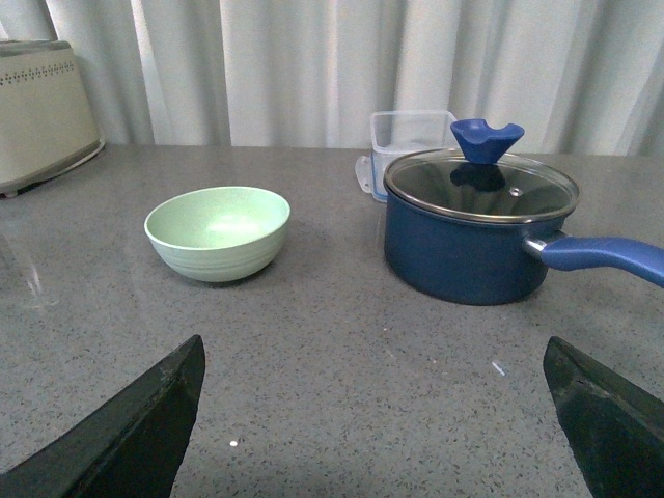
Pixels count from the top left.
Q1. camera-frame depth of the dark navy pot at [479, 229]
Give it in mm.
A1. Somewhere near 319 millimetres.

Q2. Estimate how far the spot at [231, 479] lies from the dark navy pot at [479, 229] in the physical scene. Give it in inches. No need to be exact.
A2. Straight line: 9 inches.

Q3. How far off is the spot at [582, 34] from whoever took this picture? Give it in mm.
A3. About 668 millimetres from the camera.

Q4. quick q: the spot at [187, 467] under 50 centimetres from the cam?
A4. Yes.

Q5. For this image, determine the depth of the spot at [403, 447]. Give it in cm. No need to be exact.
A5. Roughly 24 centimetres from the viewpoint.

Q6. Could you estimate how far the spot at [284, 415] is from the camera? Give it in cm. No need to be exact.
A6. Depth: 26 centimetres.

